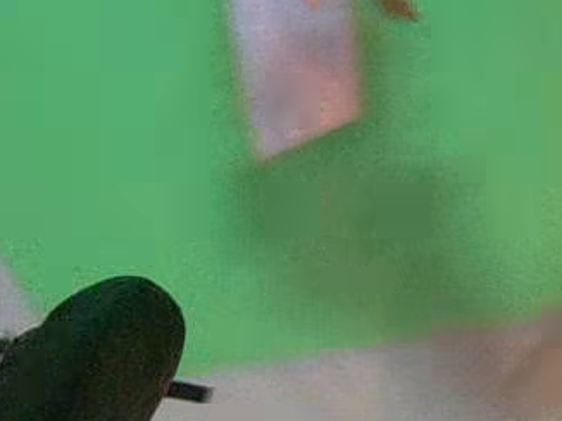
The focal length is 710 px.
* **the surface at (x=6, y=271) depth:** 35.6cm
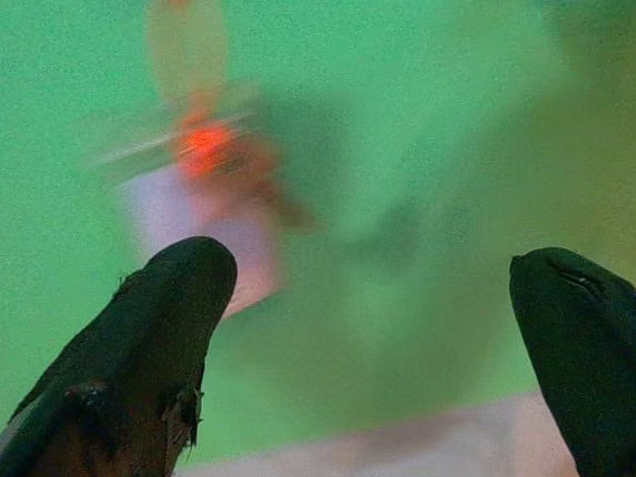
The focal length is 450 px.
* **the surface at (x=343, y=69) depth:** 16.3cm
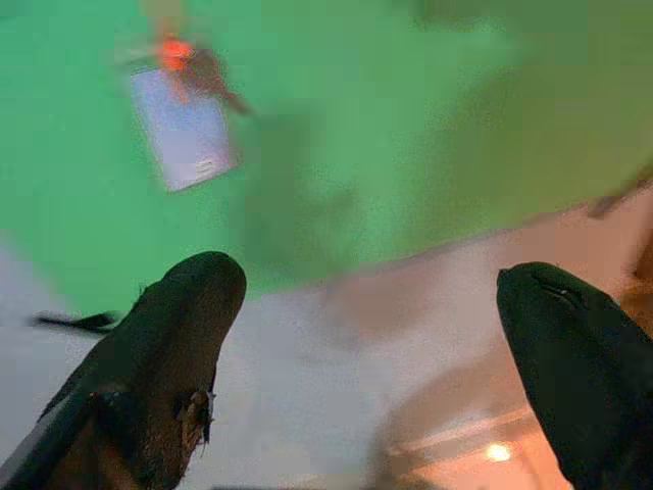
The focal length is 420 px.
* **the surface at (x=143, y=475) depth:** 6.1cm
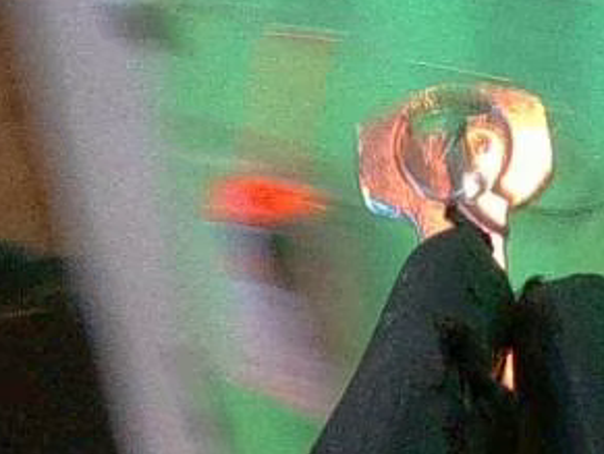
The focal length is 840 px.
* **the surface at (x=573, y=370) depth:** 7.2cm
